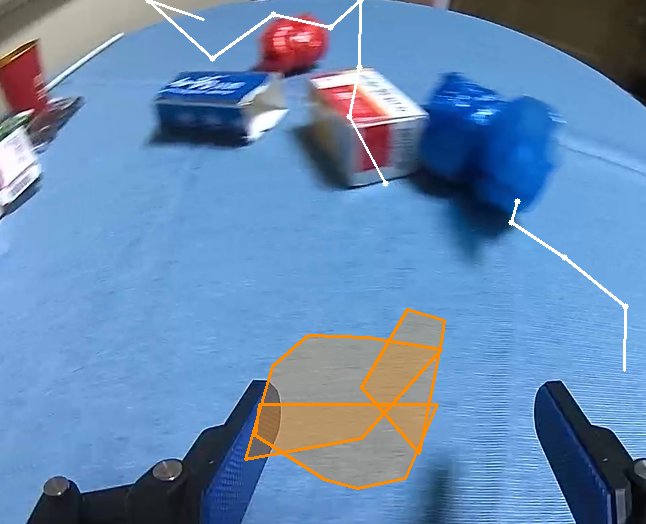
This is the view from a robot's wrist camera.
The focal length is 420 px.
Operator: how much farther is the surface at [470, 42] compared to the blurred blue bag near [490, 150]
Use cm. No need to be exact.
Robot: 26 centimetres.
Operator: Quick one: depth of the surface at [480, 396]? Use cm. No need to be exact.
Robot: 16 centimetres.
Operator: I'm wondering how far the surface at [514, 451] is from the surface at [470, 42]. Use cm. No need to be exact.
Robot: 50 centimetres.
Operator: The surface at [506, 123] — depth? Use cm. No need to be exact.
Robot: 19 centimetres.
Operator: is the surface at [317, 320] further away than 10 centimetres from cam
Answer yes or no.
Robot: Yes.
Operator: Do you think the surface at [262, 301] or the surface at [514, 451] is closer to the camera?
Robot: The surface at [514, 451].
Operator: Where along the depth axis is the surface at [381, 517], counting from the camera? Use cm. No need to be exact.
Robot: 13 centimetres.
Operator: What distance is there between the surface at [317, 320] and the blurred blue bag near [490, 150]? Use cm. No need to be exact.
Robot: 13 centimetres.
